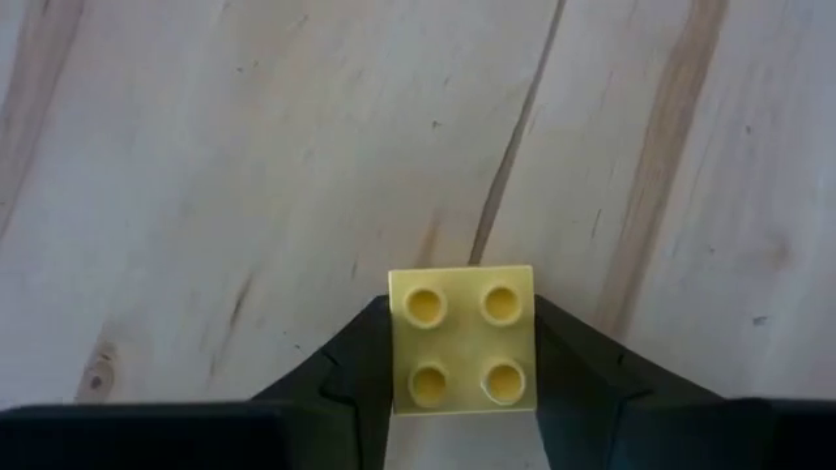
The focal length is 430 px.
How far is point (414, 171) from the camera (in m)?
0.105
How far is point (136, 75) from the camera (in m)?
0.103
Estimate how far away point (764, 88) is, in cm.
11.0
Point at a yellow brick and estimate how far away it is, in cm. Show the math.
Pixel: (463, 307)
Edge pixels: (460, 268), (465, 411)
Apparent size = sqrt((465 - 460)^2 + (411 - 268)^2) = 143 px
Actual size ≈ 3.1 cm
Distance from the camera = focal length * actual size / apparent size = 430 * 3.1 / 143 = 9.3 cm
